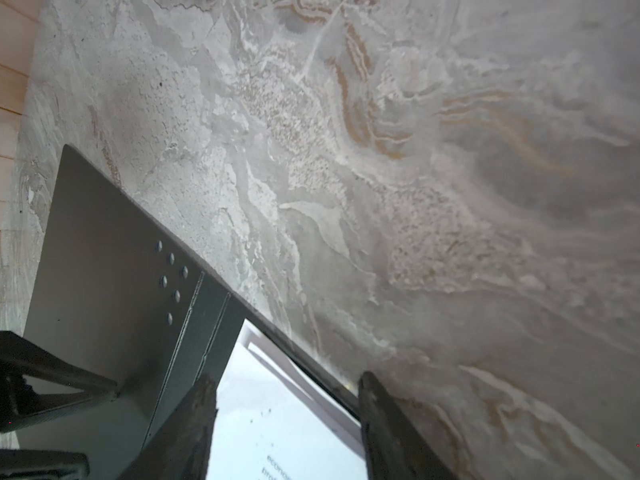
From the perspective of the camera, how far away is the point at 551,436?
0.081 meters

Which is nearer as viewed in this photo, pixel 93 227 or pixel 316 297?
pixel 316 297

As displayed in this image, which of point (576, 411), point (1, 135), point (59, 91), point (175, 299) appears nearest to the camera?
point (576, 411)

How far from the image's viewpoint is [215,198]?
0.457ft

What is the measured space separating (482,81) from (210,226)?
5.02 inches

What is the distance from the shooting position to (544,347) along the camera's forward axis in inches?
3.23

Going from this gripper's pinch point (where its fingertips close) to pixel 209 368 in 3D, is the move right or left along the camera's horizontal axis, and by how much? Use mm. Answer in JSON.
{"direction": "left", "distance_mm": 44}

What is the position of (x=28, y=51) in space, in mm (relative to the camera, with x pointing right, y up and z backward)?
(-426, 260, -334)

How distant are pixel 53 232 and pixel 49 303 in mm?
67

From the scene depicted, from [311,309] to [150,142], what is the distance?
0.155 meters

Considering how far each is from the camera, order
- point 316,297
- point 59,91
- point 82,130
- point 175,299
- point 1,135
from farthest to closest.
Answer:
point 1,135, point 59,91, point 82,130, point 175,299, point 316,297

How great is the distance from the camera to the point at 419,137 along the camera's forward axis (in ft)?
0.318

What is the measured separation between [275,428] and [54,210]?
0.296 meters

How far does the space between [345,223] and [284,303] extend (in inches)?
1.66

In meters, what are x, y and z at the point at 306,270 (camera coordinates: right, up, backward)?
(-0.007, -0.012, -0.114)

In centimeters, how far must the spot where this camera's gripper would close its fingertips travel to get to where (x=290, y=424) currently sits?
2.8

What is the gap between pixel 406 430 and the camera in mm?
71

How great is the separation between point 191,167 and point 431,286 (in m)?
0.136

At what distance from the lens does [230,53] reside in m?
0.139

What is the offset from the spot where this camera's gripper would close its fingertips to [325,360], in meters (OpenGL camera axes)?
(0.015, 0.004, -0.014)

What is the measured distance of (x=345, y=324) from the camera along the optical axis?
0.346ft

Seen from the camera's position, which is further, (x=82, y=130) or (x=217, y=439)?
(x=82, y=130)

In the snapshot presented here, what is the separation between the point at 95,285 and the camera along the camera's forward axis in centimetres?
19.4

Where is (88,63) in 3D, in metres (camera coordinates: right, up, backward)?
(-0.214, 0.154, -0.219)

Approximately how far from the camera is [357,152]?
0.106 metres

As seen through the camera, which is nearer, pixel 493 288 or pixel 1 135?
pixel 493 288

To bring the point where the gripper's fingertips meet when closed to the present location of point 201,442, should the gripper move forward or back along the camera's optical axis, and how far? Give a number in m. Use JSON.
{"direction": "back", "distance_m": 0.020}
